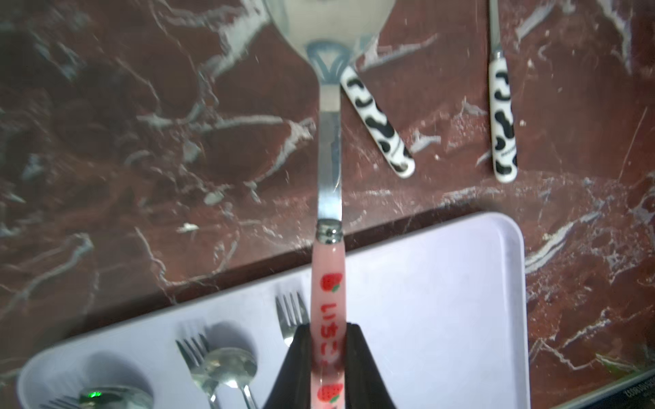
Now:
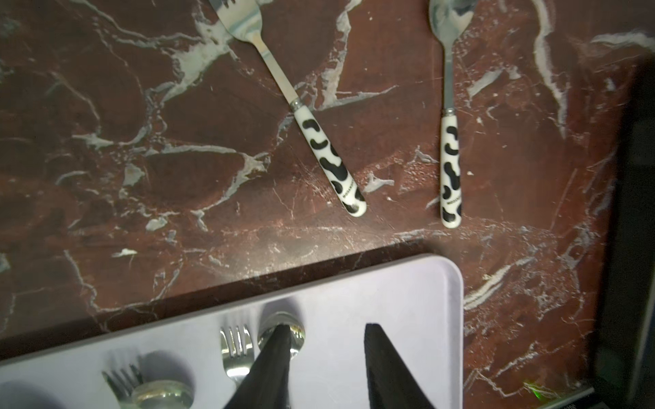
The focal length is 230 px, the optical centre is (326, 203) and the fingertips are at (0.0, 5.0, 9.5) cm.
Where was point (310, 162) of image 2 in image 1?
[354, 125]
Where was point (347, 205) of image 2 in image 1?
[395, 165]
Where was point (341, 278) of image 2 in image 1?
[391, 242]
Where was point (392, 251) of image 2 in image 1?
[442, 212]
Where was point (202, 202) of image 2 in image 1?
[254, 173]
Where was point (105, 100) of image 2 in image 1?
[162, 80]
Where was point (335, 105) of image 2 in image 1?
[377, 63]
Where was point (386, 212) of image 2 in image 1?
[434, 171]
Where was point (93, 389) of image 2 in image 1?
[168, 358]
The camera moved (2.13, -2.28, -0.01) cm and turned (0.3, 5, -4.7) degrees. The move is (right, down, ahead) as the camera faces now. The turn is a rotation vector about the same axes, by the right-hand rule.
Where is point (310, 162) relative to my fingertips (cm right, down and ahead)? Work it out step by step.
Match in image 1: (354, 125)
Lens distortion: small
With the camera's turn undone = (354, 125) rotated by (-0.3, -5, 4.7) degrees = (340, 129)
Disparity in y = 129 - 162 = -33 px
Pixels from centre = 129 - 203 = -74 px
Depth = (focal length * move down - pixels from centre * move ahead) / disparity = (230 * (-2.28) - (-74) * (-0.01)) / (-33) = (-524.4 - 0.74) / (-33) = -525.14 / (-33) = 15.9 cm
Right of the camera ~ -1.2 cm
Down from the camera ~ -2.6 cm
Offset = (right, down, depth) - fingertips = (-1.2, -2.6, 15.9) - (0.0, 5.0, 9.5) = (-1.2, -7.6, 6.4) cm
Between the fingers? no
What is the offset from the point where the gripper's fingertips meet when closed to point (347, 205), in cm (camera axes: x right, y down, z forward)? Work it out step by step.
Match in image 1: (395, 165)
Lens distortion: small
With the camera's turn undone = (395, 165) rotated by (-0.3, -5, 4.7) degrees = (376, 172)
Disparity in y = 172 - 205 = -33 px
Pixels from centre = 172 - 203 = -31 px
Depth = (focal length * move down - pixels from centre * move ahead) / disparity = (230 * (-2.28) - (-31) * (-0.01)) / (-33) = (-524.4 - 0.31) / (-33) = -524.71 / (-33) = 15.9 cm
Right of the camera = (x - centre x) * depth / focal length = (347 - 326) * 15.9 / 230 = 1.5 cm
Down from the camera = (y - centre y) * depth / focal length = (205 - 203) * 15.9 / 230 = 0.1 cm
Offset = (right, down, depth) - fingertips = (1.5, 0.1, 15.9) - (0.0, 5.0, 9.5) = (1.5, -4.9, 6.4) cm
Between the fingers? no
